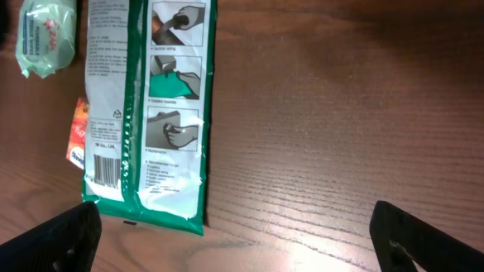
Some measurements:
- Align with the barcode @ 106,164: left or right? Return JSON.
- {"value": "left"}
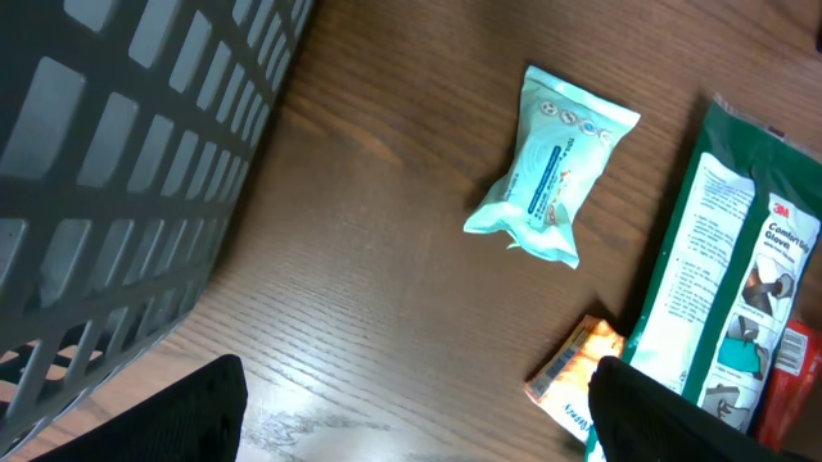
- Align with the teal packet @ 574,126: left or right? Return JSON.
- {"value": "right"}
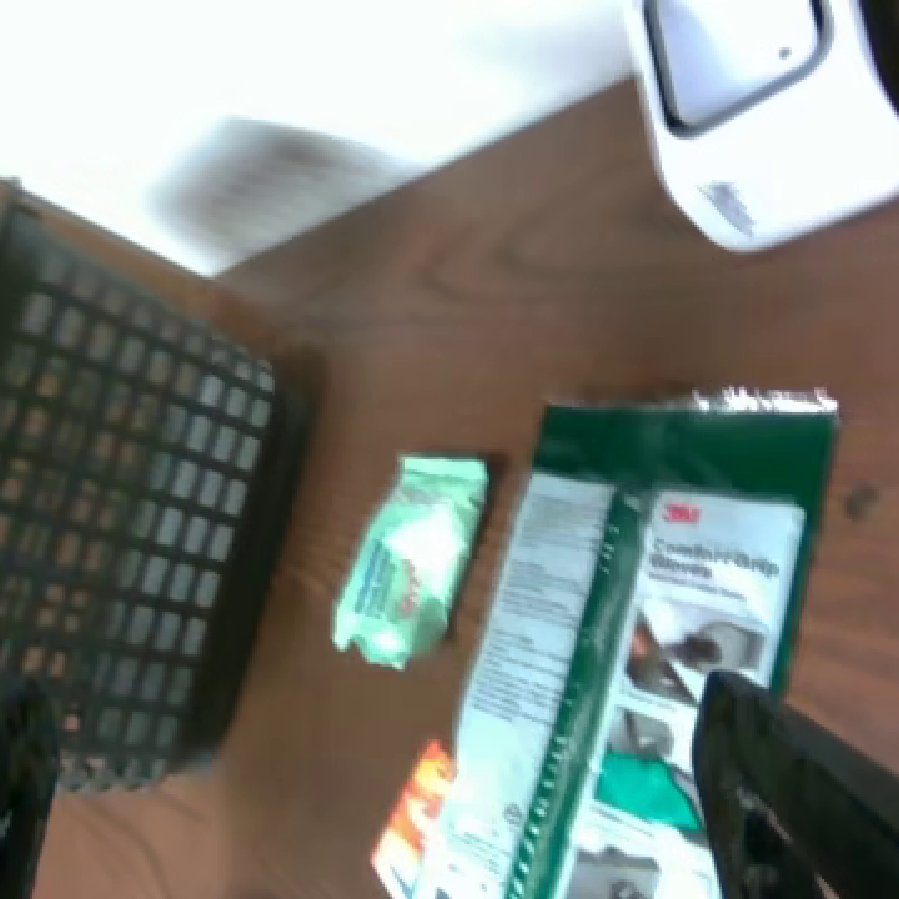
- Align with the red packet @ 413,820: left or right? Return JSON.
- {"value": "right"}
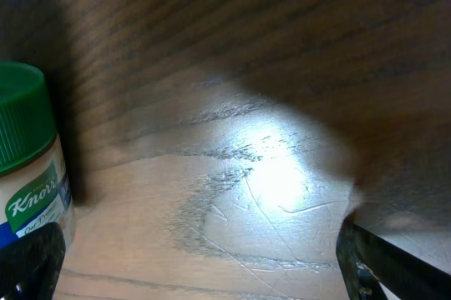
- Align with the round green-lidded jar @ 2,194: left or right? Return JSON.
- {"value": "left"}
